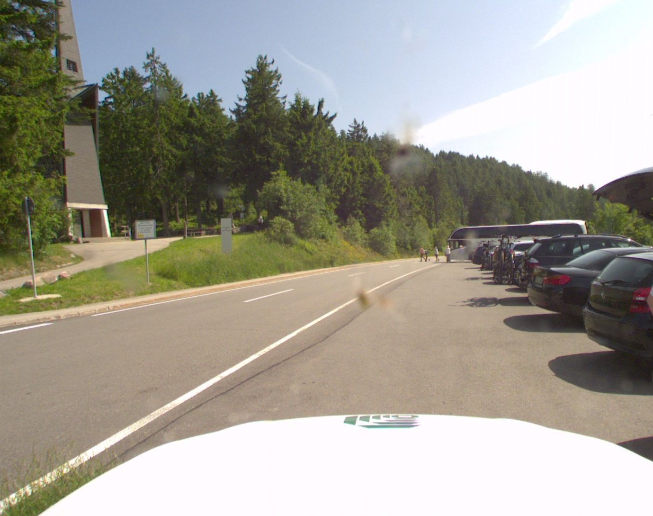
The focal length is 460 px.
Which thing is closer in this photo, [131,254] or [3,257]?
[3,257]

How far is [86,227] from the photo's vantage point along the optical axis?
42.2 metres

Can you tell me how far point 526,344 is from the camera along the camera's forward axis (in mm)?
6507

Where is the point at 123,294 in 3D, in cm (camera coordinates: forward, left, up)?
(1864, 764, -135)

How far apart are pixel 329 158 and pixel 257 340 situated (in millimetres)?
47228

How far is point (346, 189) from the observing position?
71.0 meters

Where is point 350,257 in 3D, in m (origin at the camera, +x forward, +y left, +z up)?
(50.39, -2.85, 0.15)

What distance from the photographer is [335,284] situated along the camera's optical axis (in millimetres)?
19639

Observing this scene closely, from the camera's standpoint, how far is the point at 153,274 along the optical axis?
23.0m

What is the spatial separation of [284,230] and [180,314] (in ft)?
91.0

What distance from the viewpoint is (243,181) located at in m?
59.1

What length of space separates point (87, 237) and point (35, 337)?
1405 inches

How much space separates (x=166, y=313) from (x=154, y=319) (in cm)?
92

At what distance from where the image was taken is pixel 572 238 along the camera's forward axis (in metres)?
10.4

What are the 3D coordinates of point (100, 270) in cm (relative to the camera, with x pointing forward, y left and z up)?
(2164, 988, -52)

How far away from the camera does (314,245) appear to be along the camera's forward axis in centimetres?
4542

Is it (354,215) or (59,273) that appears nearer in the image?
(59,273)

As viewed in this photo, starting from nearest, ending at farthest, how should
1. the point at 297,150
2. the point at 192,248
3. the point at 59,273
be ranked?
the point at 59,273
the point at 192,248
the point at 297,150

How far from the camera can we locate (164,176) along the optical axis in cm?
5555

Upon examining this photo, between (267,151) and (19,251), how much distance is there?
36.9 meters

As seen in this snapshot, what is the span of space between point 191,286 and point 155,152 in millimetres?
37153

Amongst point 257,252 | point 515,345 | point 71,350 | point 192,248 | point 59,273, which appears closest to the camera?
point 515,345

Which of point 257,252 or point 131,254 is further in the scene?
point 257,252
